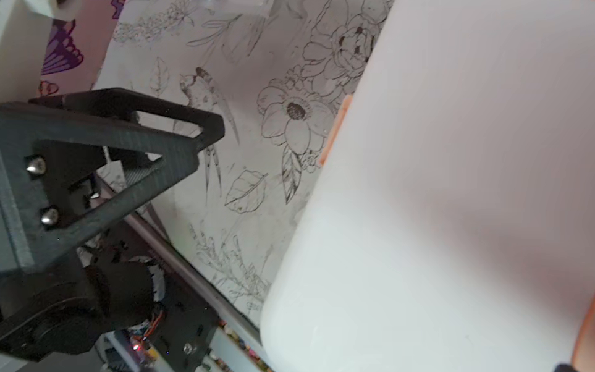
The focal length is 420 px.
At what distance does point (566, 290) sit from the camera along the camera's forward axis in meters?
0.138

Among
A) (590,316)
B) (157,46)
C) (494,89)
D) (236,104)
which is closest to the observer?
(590,316)

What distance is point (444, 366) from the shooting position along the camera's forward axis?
0.530 ft

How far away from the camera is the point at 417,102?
175mm

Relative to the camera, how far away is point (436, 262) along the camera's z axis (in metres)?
0.166

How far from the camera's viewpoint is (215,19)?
47.7cm

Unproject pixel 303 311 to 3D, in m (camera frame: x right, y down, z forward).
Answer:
(0.004, 0.054, 0.200)

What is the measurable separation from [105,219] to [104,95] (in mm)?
116

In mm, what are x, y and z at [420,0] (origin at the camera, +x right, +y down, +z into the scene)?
(56, -78, 178)

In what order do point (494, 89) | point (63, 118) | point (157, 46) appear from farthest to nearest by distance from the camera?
point (157, 46)
point (63, 118)
point (494, 89)

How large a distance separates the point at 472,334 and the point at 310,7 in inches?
13.12

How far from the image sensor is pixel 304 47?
1.323ft

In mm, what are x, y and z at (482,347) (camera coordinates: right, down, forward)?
(70, 56, 154)

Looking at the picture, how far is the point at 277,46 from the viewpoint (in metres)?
0.422

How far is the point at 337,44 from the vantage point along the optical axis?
0.382 meters

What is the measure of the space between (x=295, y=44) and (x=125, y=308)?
29.2 cm

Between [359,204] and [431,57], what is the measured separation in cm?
6.9

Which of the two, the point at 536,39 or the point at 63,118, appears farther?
the point at 63,118

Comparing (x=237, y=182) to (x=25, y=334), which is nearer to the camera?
(x=25, y=334)

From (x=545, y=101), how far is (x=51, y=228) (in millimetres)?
206

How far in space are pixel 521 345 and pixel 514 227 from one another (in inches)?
1.57

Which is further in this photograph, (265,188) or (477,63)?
(265,188)

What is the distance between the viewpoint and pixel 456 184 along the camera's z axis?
0.163 meters
